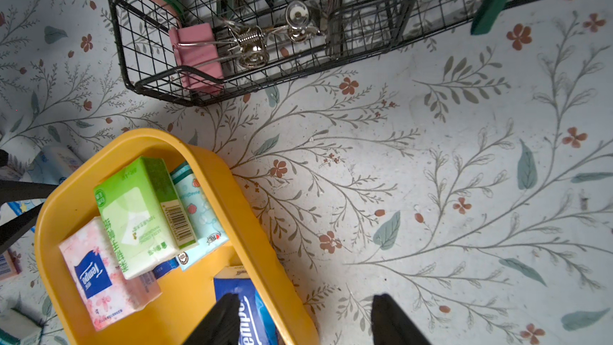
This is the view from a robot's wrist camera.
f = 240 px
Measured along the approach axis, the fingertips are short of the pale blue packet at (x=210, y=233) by 9.8 centimetres.
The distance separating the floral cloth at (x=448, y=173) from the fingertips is 16.1 centimetres.
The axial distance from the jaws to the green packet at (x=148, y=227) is 7.9 centimetres.
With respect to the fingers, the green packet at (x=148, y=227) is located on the left.
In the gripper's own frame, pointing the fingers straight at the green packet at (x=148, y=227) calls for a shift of 12.0 centimetres to the left and 2.9 centimetres down.
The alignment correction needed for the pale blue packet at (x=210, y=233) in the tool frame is 8.5 centimetres to the left and 5.0 centimetres down.
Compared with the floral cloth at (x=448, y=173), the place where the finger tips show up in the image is lower.
